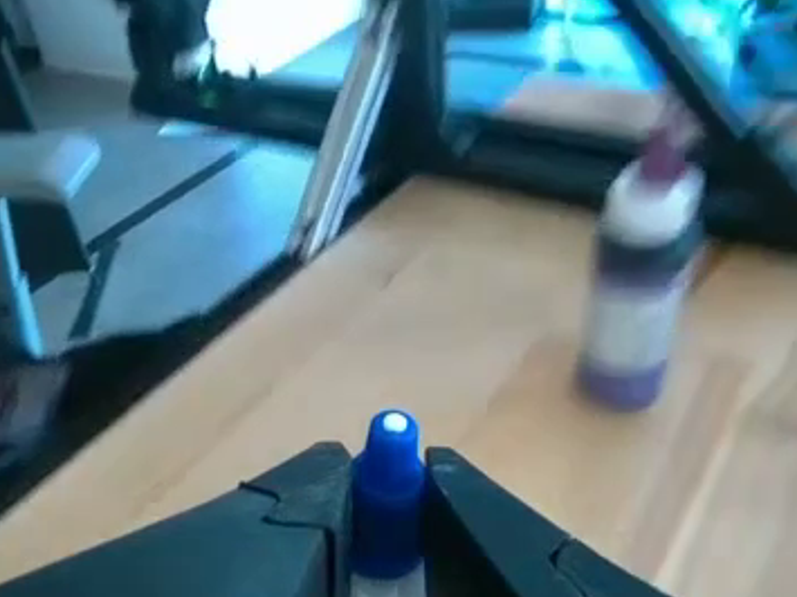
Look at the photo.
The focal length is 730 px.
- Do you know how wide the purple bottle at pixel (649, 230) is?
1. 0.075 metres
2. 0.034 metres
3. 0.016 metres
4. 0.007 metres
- 2.
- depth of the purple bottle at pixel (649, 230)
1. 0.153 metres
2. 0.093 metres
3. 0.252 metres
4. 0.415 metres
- 3.
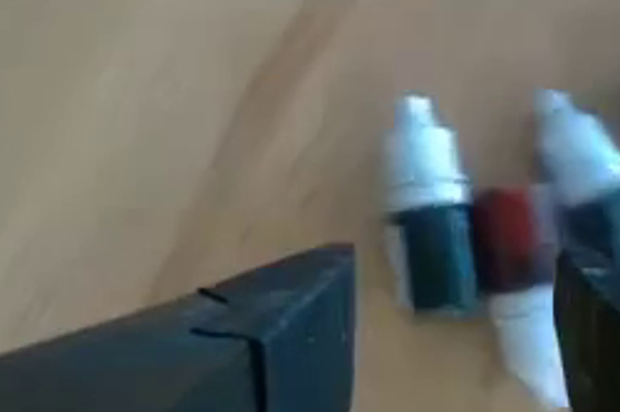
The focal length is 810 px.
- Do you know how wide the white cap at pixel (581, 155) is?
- 0.014 metres.
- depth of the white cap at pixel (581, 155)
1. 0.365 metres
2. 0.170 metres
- 2.
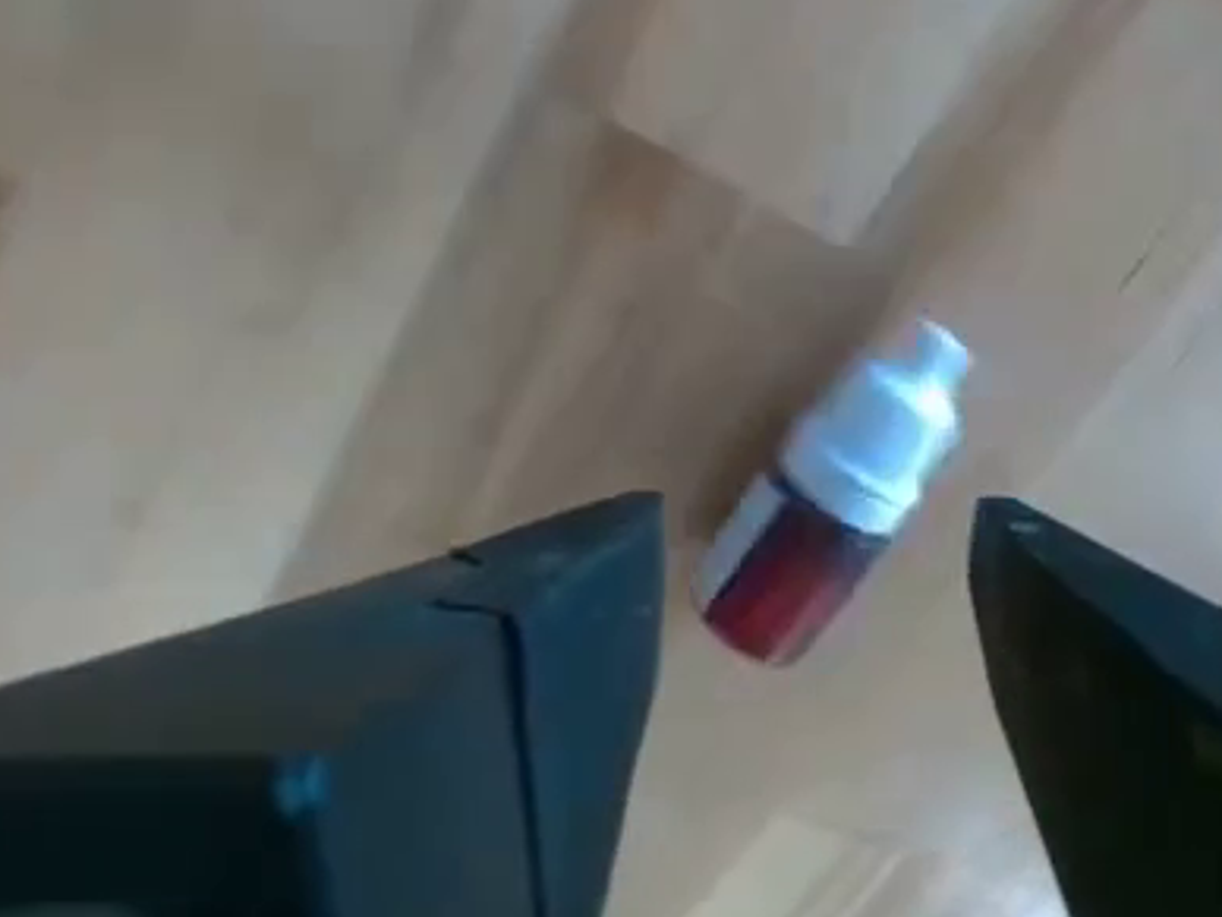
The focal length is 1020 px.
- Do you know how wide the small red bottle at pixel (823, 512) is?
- 0.018 metres.
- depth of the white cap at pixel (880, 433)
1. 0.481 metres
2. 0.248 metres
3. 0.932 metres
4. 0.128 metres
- 4.
